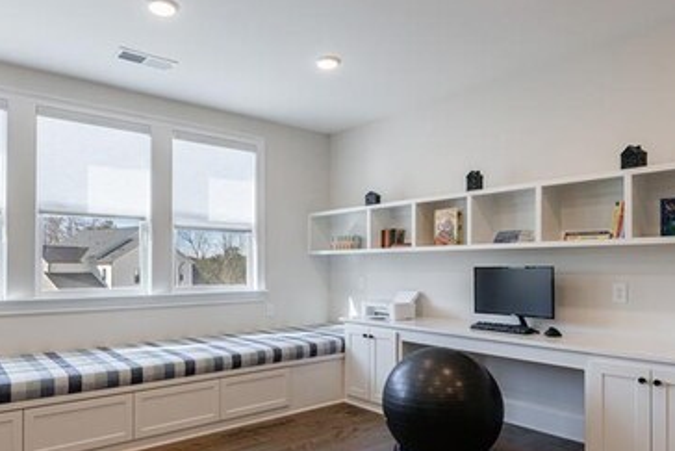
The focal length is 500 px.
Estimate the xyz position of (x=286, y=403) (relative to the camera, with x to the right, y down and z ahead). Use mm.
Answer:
(-424, 1471, 3971)

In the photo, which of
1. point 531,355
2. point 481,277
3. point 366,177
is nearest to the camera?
point 531,355

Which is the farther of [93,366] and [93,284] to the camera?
[93,284]

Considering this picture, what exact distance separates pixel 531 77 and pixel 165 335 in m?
3.64

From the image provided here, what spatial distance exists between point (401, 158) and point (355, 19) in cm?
193

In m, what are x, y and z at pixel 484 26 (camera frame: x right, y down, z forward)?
(0.91, -1.22, 3.31)

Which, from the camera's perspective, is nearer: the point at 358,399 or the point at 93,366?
the point at 93,366

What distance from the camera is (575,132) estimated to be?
3.71 m

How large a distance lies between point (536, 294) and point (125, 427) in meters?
2.94

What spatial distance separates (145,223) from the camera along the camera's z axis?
4305 mm

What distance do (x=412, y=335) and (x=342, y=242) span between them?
1.44 m

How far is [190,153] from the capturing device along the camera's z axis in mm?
4674

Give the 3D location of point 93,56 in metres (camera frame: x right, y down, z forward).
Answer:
(-1.74, -1.18, 3.60)

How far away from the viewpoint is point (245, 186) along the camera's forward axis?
5.05 metres

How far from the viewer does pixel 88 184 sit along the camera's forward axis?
4008 millimetres

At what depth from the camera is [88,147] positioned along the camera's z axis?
405cm

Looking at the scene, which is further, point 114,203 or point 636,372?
point 114,203

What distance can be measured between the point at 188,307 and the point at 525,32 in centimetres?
340

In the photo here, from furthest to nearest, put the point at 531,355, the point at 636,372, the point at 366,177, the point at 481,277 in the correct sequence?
the point at 366,177 > the point at 481,277 > the point at 531,355 > the point at 636,372

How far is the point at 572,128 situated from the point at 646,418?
2015 mm

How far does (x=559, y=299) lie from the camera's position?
3.67 m

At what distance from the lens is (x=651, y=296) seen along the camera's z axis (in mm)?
3229

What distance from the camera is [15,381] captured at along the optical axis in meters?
2.75
